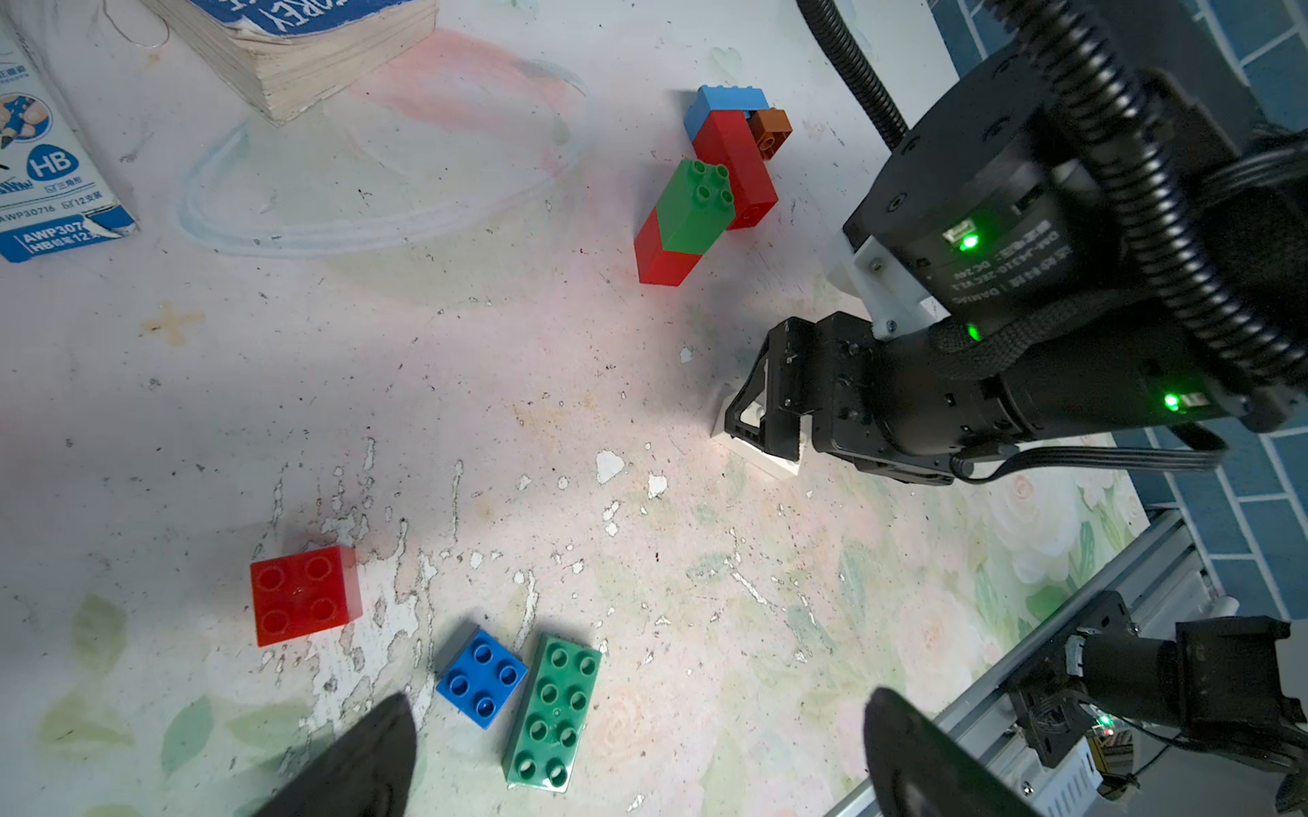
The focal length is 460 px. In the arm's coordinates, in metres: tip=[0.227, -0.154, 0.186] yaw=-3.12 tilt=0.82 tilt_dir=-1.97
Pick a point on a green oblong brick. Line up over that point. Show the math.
Green oblong brick: at (554, 711)
Where the gripper would land: (511, 620)
Error right in the image: about 0.021 m
Error up in the image: about -0.040 m
Image right, in the arm's axes = (cos(yaw), sin(yaw)) = (cos(-3.12), sin(-3.12)) = (-1.000, -0.022)
Image up, in the arm's axes = (-sin(yaw), cos(yaw)) = (0.022, -1.000)
Move = error right * image right + error up * image up = 0.021 * (-1.000, -0.022) + (-0.040) * (0.022, -1.000) = (-0.022, 0.040) m
New position = tip + move = (0.227, -0.154) + (-0.022, 0.040) = (0.205, -0.114) m
Length of the move = sqrt((-0.022)^2 + 0.040^2) = 0.046 m
Lined up before the move (within 0.02 m)? 0.046 >= 0.02, so no
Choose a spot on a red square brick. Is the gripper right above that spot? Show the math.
Red square brick: at (305, 594)
Where the gripper would land: (511, 620)
Error right in the image: about -0.090 m
Error up in the image: about 0.016 m
Image right, in the arm's axes = (cos(yaw), sin(yaw)) = (cos(-3.12), sin(-3.12)) = (-1.000, -0.022)
Image up, in the arm's axes = (-sin(yaw), cos(yaw)) = (0.022, -1.000)
Move = error right * image right + error up * image up = -0.090 * (-1.000, -0.022) + 0.016 * (0.022, -1.000) = (0.090, -0.014) m
New position = tip + move = (0.227, -0.154) + (0.090, -0.014) = (0.317, -0.168) m
Length of the move = sqrt(0.090^2 + (-0.014)^2) = 0.091 m
Lined up (within 0.02 m)? 0.091 >= 0.02, so no
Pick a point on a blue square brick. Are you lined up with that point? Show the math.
Blue square brick: at (481, 680)
Where the gripper would land: (511, 620)
Error right in the image: about -0.016 m
Error up in the image: about -0.024 m
Image right, in the arm's axes = (cos(yaw), sin(yaw)) = (cos(-3.12), sin(-3.12)) = (-1.000, -0.022)
Image up, in the arm's axes = (-sin(yaw), cos(yaw)) = (0.022, -1.000)
Move = error right * image right + error up * image up = -0.016 * (-1.000, -0.022) + (-0.024) * (0.022, -1.000) = (0.015, 0.024) m
New position = tip + move = (0.227, -0.154) + (0.015, 0.024) = (0.242, -0.130) m
Length of the move = sqrt(0.015^2 + 0.024^2) = 0.028 m
Lined up (within 0.02 m)? 0.028 >= 0.02, so no
